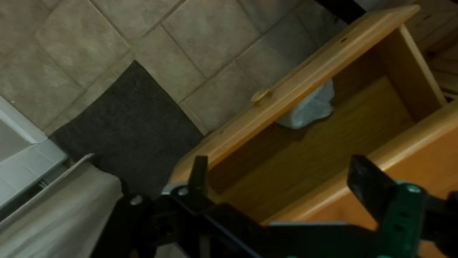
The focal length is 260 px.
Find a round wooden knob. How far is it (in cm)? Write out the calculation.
Location: (263, 95)
Opposite edges: (251, 102), (270, 91)
Size in the image = √((270 − 251)² + (102 − 91)²) = 22 px
Actual size ≈ 4.0 cm
Distance = focal length × actual size / size in the image = 260 × 4.0 / 22 = 47.3 cm
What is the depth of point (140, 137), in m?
1.320
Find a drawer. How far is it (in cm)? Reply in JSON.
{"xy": [276, 164], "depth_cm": 62.2}
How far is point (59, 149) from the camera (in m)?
1.330
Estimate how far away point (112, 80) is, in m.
1.230
